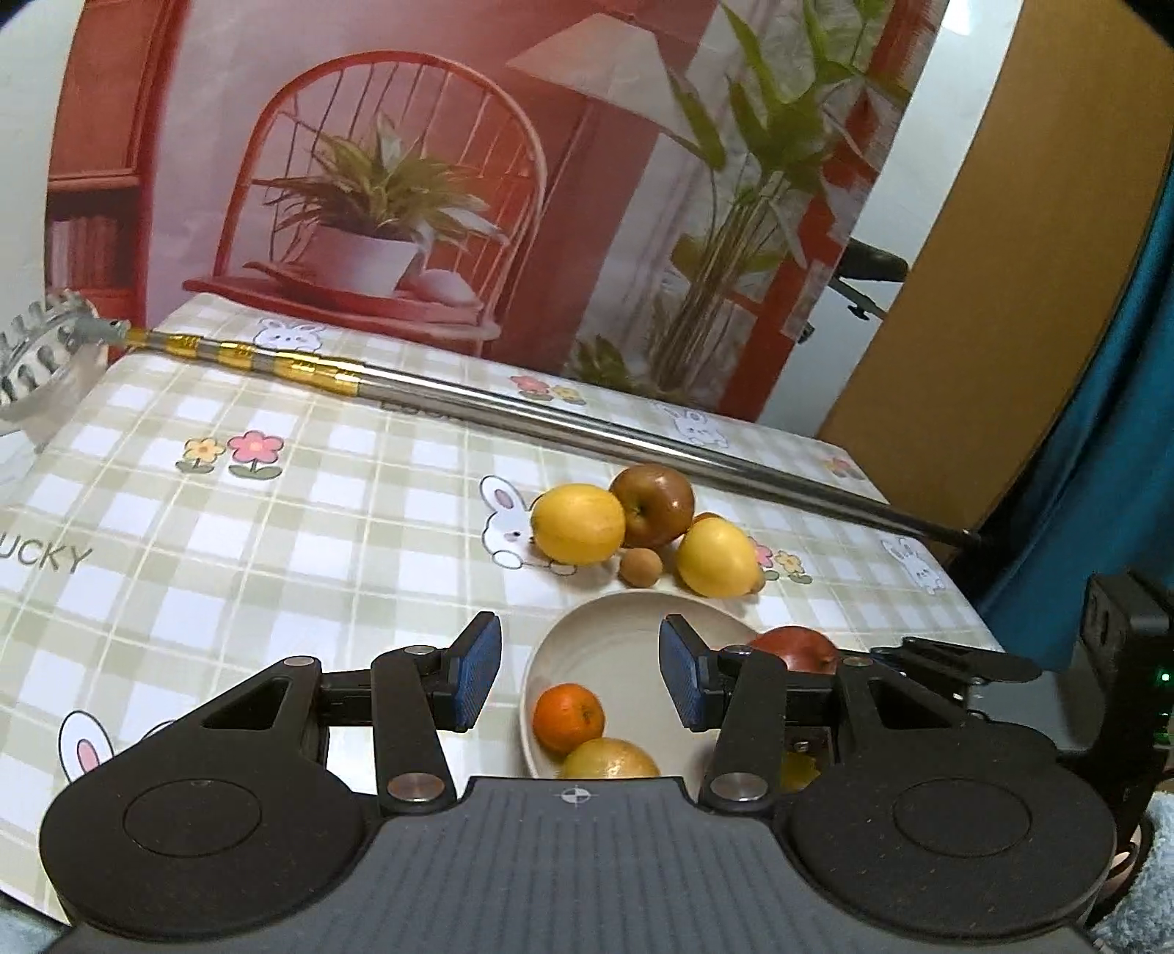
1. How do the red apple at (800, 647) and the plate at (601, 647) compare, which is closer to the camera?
The red apple, by the look of it.
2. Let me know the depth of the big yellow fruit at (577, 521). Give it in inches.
It's about 13.4 inches away.
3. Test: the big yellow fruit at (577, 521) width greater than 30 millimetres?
yes
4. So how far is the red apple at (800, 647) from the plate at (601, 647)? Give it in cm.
About 12.1 centimetres.
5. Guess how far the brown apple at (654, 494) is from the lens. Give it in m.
Depth: 0.382 metres.
